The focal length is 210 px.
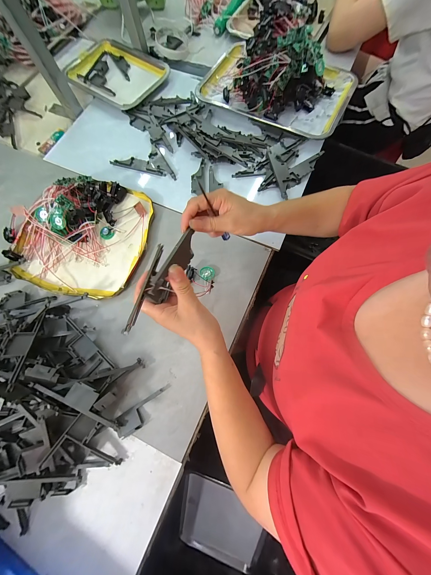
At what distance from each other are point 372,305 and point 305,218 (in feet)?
0.590

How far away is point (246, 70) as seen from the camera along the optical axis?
1.545 feet

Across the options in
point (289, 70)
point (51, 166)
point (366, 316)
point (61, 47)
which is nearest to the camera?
point (366, 316)

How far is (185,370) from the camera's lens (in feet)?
1.194

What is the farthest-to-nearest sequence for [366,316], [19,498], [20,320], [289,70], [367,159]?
[367,159]
[289,70]
[20,320]
[19,498]
[366,316]

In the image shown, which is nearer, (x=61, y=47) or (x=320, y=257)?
(x=320, y=257)

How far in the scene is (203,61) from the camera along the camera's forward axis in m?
0.584

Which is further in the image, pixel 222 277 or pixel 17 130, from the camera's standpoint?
pixel 17 130

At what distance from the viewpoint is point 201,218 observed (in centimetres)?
28.3

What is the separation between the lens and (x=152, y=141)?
1.649ft

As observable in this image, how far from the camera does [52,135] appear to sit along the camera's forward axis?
1.732 ft

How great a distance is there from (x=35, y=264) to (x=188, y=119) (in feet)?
1.533

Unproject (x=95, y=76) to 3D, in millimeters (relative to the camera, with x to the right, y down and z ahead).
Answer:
(-321, -568, 566)

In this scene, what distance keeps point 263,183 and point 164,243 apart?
25.0 centimetres

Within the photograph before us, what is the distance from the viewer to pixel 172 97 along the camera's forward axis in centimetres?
54.2

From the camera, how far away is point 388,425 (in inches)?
5.96

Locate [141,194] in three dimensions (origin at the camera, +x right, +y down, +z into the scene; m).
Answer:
(-0.159, -0.201, 0.455)

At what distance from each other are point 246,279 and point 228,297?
0.051 metres

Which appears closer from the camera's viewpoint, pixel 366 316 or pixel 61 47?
pixel 366 316

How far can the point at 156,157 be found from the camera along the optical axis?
492mm

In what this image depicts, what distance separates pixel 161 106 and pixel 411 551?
774 mm

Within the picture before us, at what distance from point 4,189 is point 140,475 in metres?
0.654

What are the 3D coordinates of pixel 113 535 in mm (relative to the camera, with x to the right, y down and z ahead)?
(-150, 366, 309)
